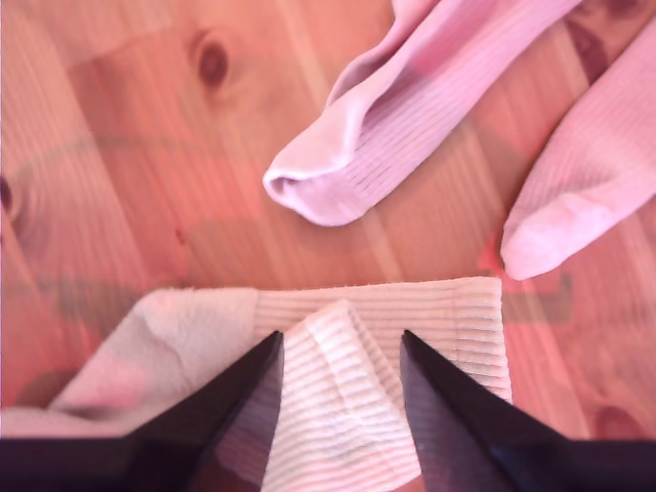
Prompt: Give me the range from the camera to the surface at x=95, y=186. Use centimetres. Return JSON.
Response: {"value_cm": 18.4}

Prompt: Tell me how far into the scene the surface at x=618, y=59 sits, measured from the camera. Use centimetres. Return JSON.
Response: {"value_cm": 17.4}

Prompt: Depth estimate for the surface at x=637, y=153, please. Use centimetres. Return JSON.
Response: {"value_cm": 15.6}

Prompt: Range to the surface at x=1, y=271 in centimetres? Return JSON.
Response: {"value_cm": 18.6}

